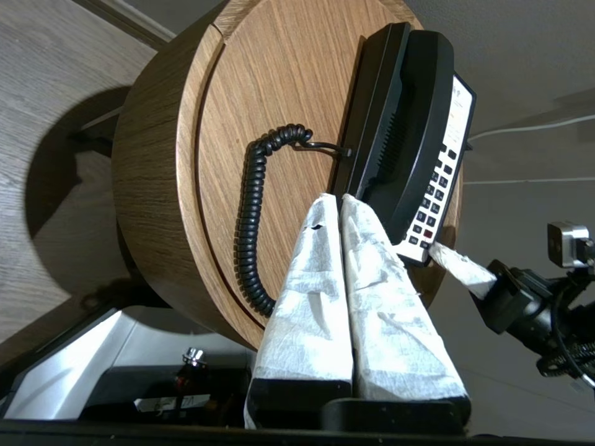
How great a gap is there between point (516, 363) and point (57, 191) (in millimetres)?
1105

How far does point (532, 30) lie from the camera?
1.819ft

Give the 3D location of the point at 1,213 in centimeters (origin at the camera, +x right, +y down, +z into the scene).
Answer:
(-56.8, -1.8, 76.8)

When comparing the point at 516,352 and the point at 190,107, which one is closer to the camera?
the point at 190,107

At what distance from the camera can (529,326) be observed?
0.396m

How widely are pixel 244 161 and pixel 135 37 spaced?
0.772 m

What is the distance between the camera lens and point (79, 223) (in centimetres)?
86.8

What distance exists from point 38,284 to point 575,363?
0.914m

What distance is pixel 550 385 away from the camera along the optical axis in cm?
86.8

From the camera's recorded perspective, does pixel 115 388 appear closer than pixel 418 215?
No

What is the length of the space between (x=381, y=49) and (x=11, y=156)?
29.43 inches

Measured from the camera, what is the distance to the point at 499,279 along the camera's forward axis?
1.348 feet

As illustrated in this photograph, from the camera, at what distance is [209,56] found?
30.6cm

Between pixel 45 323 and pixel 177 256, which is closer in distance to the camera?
pixel 177 256

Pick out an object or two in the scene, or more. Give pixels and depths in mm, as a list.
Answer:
- handset [417, 111]: 349 mm

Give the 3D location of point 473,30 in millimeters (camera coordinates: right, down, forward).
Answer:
(258, -282, 578)

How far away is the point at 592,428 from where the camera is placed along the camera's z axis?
794 millimetres

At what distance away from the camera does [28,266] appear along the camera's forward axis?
0.804m
